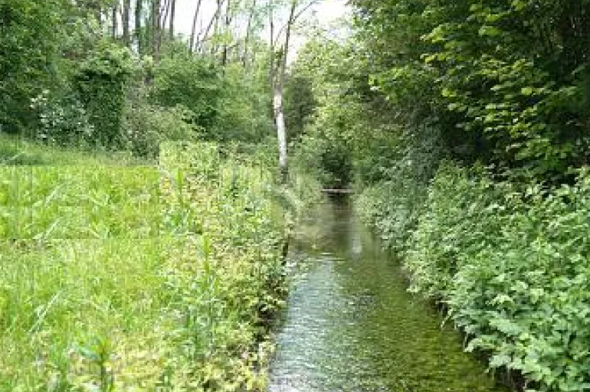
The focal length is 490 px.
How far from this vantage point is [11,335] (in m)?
2.67

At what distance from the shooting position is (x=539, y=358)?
10.1 ft

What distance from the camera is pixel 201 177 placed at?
6.98 meters

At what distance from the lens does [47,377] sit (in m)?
2.20

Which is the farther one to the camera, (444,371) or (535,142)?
(535,142)

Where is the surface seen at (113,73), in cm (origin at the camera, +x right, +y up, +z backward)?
(-529, 356, -1442)

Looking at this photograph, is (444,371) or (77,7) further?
(77,7)

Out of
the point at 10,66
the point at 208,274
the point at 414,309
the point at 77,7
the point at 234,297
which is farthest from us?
the point at 77,7

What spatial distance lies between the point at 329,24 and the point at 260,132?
1312 cm

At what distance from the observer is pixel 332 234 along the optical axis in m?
12.9

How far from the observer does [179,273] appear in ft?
12.1

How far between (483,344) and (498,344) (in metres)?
0.36

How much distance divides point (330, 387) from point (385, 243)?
23.8 feet

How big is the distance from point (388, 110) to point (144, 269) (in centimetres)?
922

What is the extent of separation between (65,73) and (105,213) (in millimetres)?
10435

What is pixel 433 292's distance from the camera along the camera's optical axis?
621 cm

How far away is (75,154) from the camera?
10780mm

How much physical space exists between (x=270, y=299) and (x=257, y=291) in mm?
380

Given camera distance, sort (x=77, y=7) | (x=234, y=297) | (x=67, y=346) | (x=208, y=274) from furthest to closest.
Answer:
(x=77, y=7), (x=234, y=297), (x=208, y=274), (x=67, y=346)

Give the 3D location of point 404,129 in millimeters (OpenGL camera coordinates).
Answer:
(2678, 1611, -11797)

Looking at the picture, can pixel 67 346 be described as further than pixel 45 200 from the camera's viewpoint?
No

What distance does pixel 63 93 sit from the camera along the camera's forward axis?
1372cm

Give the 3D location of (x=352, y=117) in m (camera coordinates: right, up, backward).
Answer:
(1.57, 2.12, -13.18)
